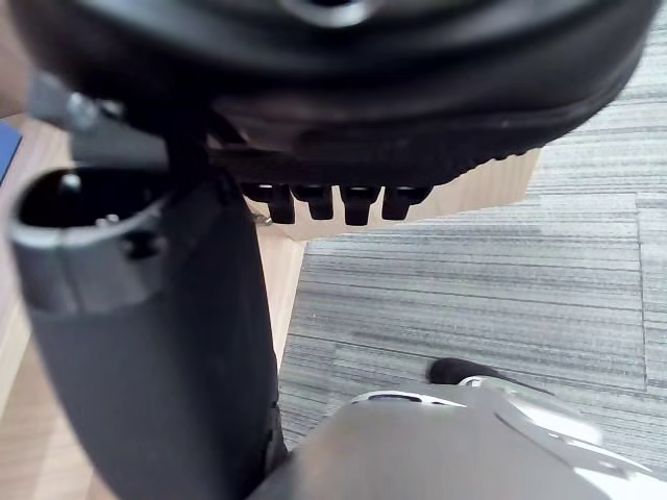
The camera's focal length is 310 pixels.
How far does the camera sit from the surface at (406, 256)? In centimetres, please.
63.9 cm
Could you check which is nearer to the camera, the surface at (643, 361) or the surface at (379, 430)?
the surface at (379, 430)
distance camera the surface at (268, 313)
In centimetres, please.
6.8 cm
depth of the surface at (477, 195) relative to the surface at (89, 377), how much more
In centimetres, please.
46.5 cm
